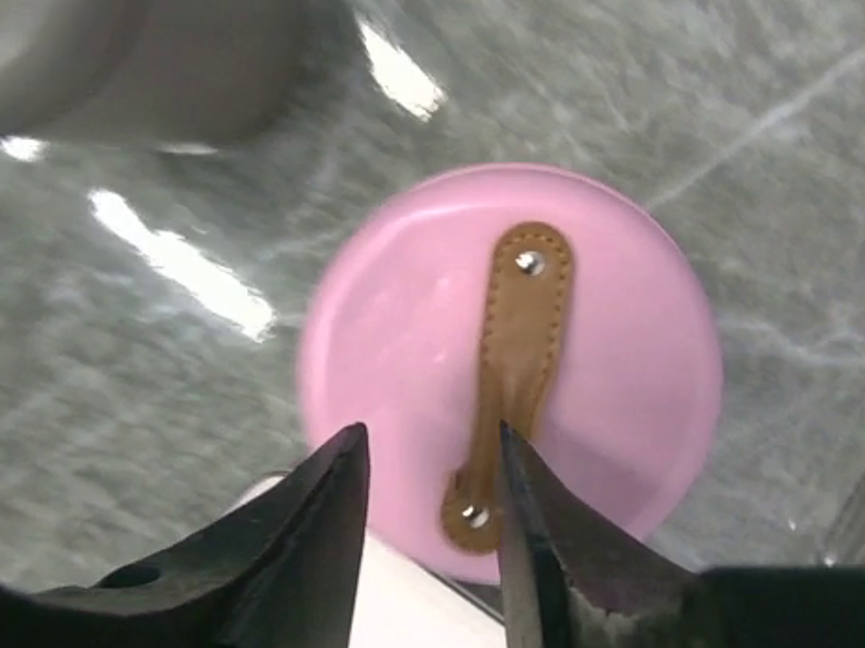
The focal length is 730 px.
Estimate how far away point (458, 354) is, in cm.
17.7
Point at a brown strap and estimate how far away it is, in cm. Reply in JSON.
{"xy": [534, 254], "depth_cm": 16.9}
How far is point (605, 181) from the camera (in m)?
0.32
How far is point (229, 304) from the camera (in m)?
0.35
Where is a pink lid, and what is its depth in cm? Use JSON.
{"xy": [389, 347], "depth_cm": 17.9}
